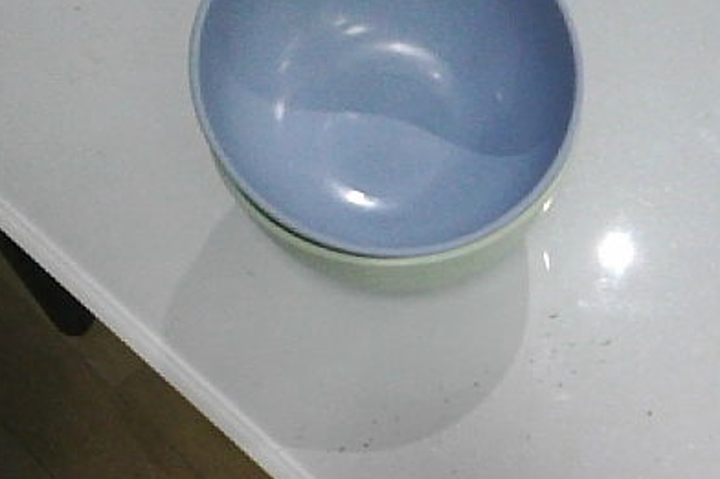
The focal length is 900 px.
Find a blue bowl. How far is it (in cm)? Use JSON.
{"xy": [386, 92], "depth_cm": 37.1}
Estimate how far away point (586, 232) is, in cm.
37.6
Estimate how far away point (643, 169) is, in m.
0.39
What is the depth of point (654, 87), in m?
0.41
